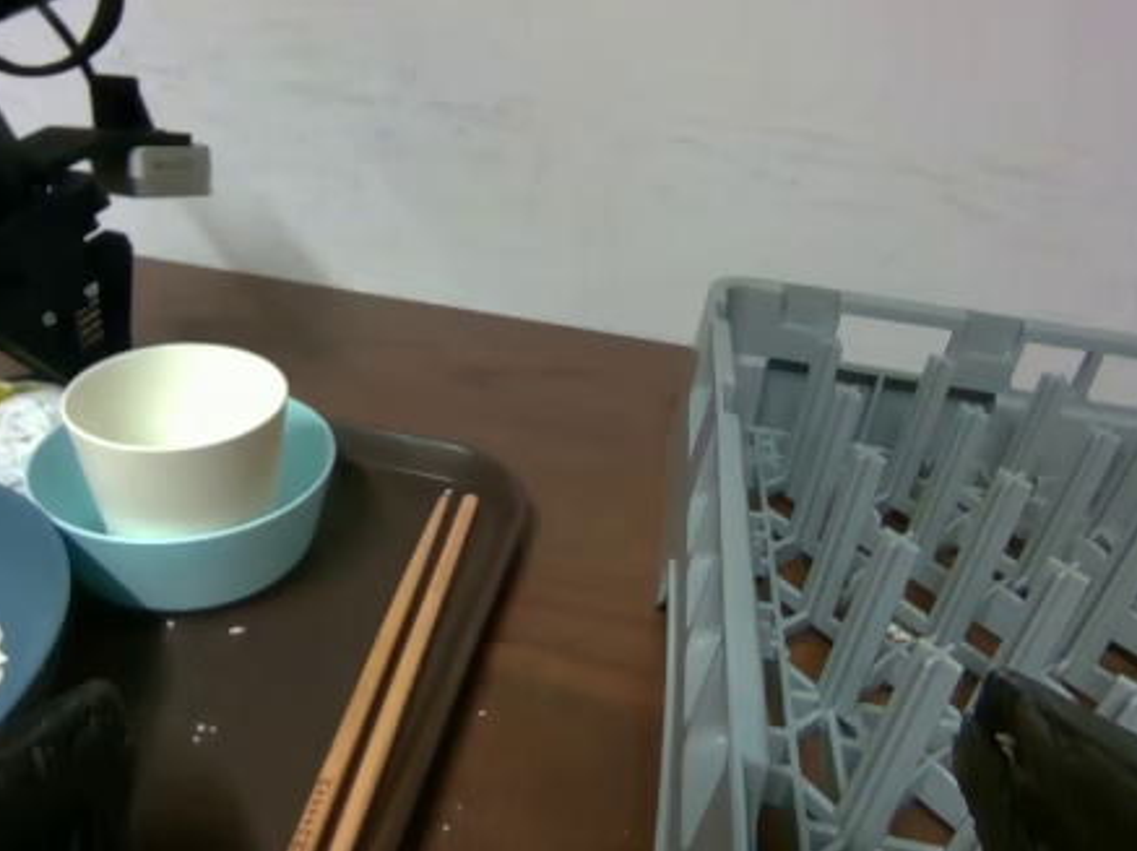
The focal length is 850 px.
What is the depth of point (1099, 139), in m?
0.507
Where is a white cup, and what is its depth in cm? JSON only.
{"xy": [173, 409], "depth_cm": 32.9}
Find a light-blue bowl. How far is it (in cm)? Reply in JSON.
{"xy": [186, 573], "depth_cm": 30.3}
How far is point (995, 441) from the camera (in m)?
0.445
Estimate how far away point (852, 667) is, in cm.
29.4
